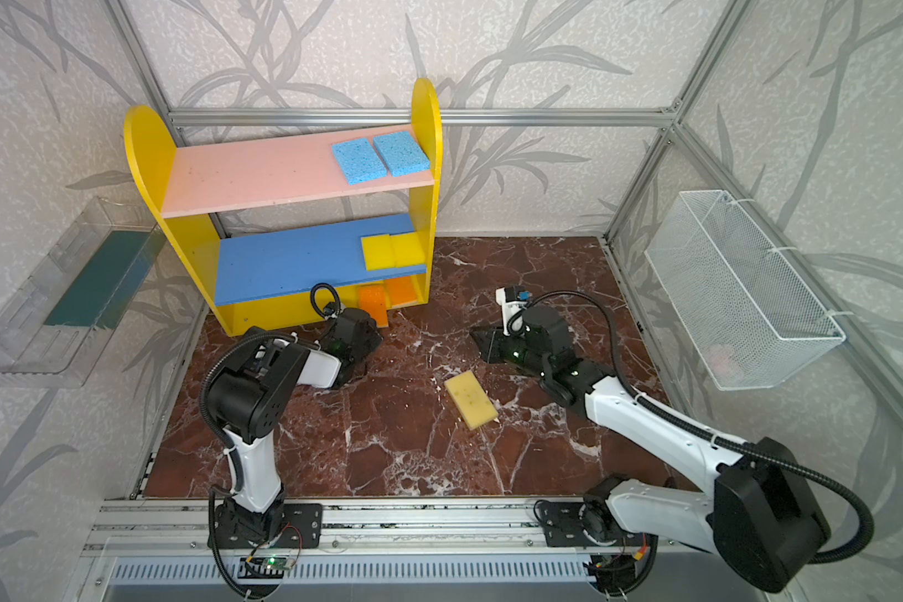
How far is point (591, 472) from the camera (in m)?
0.820
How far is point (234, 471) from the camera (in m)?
0.587
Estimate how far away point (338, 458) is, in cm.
83.1
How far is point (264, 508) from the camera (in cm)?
63.3
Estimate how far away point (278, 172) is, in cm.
78.0
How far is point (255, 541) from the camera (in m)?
0.682
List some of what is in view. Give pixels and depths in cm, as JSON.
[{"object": "pale yellow sponge", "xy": [468, 394], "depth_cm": 89.9}, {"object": "yellow sponge near shelf", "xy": [408, 252], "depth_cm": 97.3}, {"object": "yellow sponge", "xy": [379, 252], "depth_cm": 96.9}]
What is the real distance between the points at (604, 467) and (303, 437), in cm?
62.3
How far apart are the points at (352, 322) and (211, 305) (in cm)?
35.3
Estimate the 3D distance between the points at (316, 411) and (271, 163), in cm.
53.3
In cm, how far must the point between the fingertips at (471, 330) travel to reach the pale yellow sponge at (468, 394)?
15.9
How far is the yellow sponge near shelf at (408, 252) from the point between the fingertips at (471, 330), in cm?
24.8
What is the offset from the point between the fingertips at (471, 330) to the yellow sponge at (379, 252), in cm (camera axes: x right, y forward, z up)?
-19.8, 12.4, 16.7
